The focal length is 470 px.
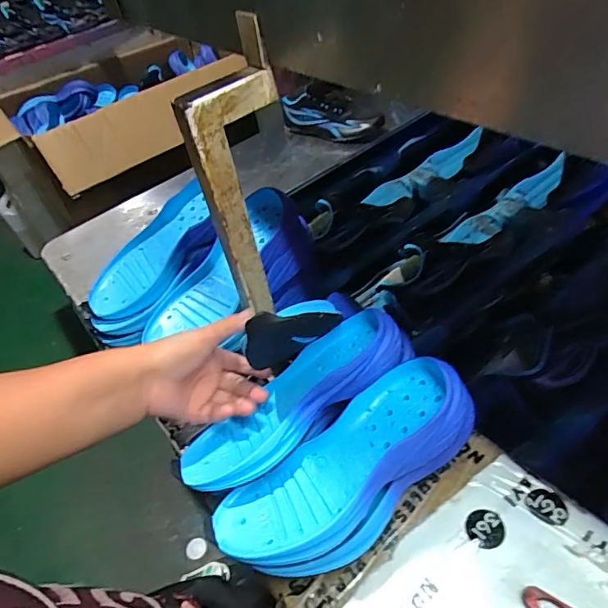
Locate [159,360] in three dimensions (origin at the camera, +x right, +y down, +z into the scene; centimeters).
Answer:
(-12.4, 4.8, 40.5)

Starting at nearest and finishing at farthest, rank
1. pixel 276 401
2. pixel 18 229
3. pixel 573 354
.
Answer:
pixel 276 401, pixel 573 354, pixel 18 229

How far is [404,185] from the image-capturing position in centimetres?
88.9

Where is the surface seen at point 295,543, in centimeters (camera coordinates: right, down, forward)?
(-0.7, 18.6, 36.7)

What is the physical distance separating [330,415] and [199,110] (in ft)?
0.903

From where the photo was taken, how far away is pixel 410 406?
0.406 metres

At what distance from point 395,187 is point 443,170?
129mm

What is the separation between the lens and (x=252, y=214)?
578 millimetres

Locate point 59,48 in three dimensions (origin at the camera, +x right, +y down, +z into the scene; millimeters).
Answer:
(-689, -719, 1335)

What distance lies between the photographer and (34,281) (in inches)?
78.35

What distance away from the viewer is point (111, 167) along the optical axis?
114.6cm

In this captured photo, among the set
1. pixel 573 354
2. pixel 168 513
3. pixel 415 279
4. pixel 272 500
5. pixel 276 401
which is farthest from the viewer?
pixel 168 513

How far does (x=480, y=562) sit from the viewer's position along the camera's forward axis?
0.396 m

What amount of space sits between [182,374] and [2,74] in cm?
132.1

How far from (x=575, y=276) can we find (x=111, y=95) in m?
1.317

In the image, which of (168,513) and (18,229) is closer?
(168,513)

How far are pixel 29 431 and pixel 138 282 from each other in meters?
0.264

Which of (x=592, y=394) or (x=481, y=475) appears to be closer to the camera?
(x=481, y=475)

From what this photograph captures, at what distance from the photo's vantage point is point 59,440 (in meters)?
0.375

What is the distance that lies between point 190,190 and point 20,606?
49.8cm

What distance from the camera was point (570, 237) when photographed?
0.705 meters

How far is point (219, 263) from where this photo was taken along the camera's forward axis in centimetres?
55.8

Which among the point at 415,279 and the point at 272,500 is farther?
the point at 415,279
